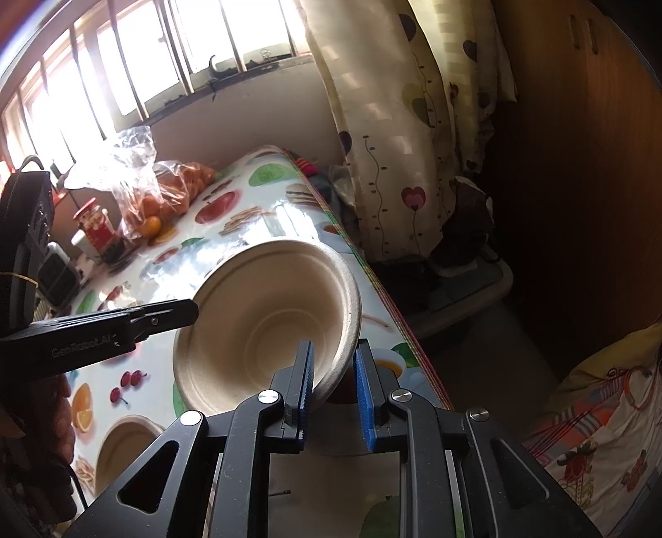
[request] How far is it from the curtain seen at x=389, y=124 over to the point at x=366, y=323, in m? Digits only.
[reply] 0.325
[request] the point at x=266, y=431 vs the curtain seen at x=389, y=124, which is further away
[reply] curtain seen at x=389, y=124
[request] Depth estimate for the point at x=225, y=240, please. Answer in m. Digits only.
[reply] 0.305
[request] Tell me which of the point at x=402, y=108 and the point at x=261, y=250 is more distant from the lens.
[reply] point at x=402, y=108
